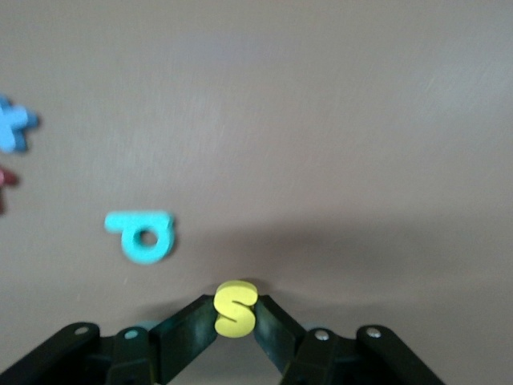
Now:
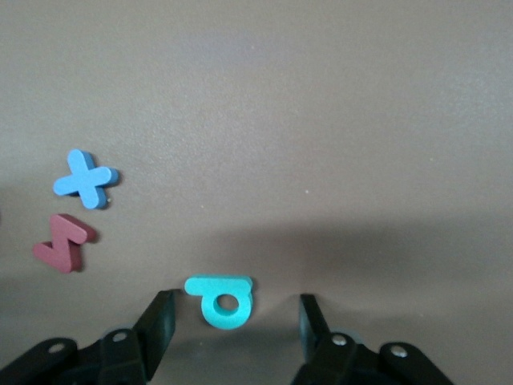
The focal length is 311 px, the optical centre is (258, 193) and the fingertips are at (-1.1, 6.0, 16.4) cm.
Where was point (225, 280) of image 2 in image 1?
[145, 214]
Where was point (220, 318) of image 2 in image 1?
[138, 252]
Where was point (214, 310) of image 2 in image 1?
[133, 244]
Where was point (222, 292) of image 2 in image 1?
[141, 225]
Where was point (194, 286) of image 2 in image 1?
[114, 222]
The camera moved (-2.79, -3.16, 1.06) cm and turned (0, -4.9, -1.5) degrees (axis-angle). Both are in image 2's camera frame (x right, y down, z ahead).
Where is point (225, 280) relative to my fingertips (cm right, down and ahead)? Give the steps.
Same point in image 1: (145, 214)
Lens distortion: small
Without the rotation = (145, 214) rotated by (0, 4.9, 1.5) degrees = (174, 211)
Parallax in y = 211 - 280 = -69 px
Pixels from centre = 211 - 193 = 18 px
Depth = (focal length * move down - pixels from centre * move ahead) / parallax = (311 * (-3.16) - 18 * 1.06) / (-69) = (-982.76 - 19.08) / (-69) = -1001.84 / (-69) = 14.5 cm
Right of the camera = (x - centre x) * depth / focal length = (225 - 258) * 14.5 / 311 = -1.5 cm
Down from the camera = (y - centre y) * depth / focal length = (280 - 193) * 14.5 / 311 = 4.1 cm
From the fingertips = (right, down, depth) - fingertips = (-1.5, 4.1, 14.5) - (-1.1, 6.0, 16.4) = (-0.4, -1.9, -1.9) cm
Is that point where the fingertips would close? no
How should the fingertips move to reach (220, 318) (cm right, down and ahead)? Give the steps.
Same point in image 1: (138, 252)
Lens distortion: small
Without the rotation = (138, 252) rotated by (0, 4.9, 1.5) degrees = (166, 248)
Parallax in y = 248 - 318 = -70 px
Pixels from centre = 248 - 193 = 55 px
Depth = (focal length * move down - pixels from centre * move ahead) / parallax = (311 * (-3.16) - 55 * 1.06) / (-70) = (-982.76 - 58.3) / (-70) = -1041.06 / (-70) = 14.9 cm
Right of the camera = (x - centre x) * depth / focal length = (220 - 258) * 14.9 / 311 = -1.8 cm
Down from the camera = (y - centre y) * depth / focal length = (318 - 193) * 14.9 / 311 = 6.0 cm
From the fingertips = (right, down, depth) - fingertips = (-1.8, 6.0, 14.9) - (-1.1, 6.0, 16.4) = (-0.7, 0.0, -1.5) cm
Is that point where the fingertips would close? yes
